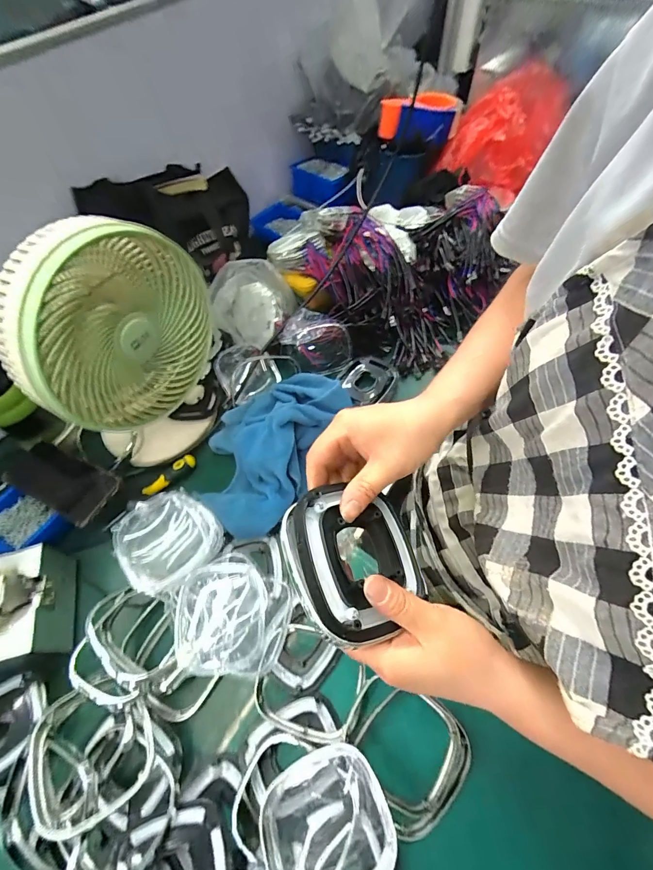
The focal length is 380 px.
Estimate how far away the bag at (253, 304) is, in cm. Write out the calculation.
Edges: (256, 258), (256, 349)
Real size ≈ 16.0 cm
Size in pixels = 349 - 258 = 91 px
Distance from the camera = focal length · real size / size in pixels = 380 · 16.0 / 91 = 66.8 cm
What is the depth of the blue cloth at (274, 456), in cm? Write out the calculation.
Edges: (319, 374), (231, 536)
Real size ≈ 28.2 cm
Size in pixels = √((319 - 231)² + (536 - 374)²) = 184 px
Distance from the camera = focal length · real size / size in pixels = 380 · 28.2 / 184 = 58.2 cm
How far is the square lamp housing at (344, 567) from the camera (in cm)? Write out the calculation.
Edges: (323, 486), (382, 642)
Real size ≈ 12.7 cm
Size in pixels = √((382 - 323)² + (642 - 486)²) = 167 px
Distance from the camera = focal length · real size / size in pixels = 380 · 12.7 / 167 = 28.9 cm
